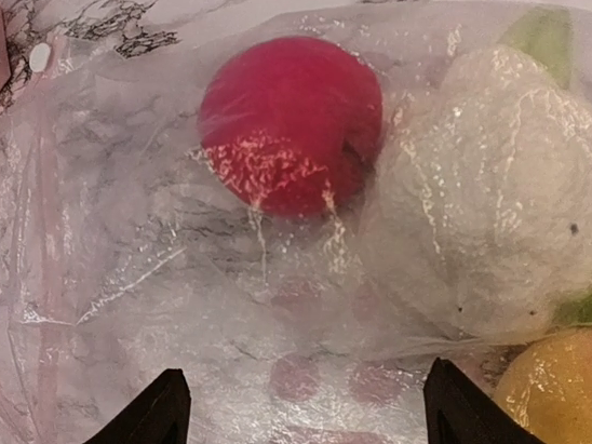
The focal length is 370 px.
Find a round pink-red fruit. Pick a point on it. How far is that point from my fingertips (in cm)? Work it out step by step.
Where the fingertips would meet: at (308, 385), depth: about 9.4 cm
Round pink-red fruit: at (286, 121), depth: about 12.8 cm
Forward = object depth - fingertip depth = 12.8 - 9.4 = 3.4 cm
Right of the fingertips: about -0.7 cm
Down from the fingertips: about -7.8 cm
Distance = sqrt(forward^2 + right^2 + down^2) = sqrt(3.4^2 + (-0.7)^2 + (-7.8)^2) = 8.5 cm
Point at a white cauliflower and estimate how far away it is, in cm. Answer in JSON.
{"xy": [497, 213], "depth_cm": 10.3}
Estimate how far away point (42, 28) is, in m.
0.298
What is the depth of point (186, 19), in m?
0.238
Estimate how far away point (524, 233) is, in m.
0.099
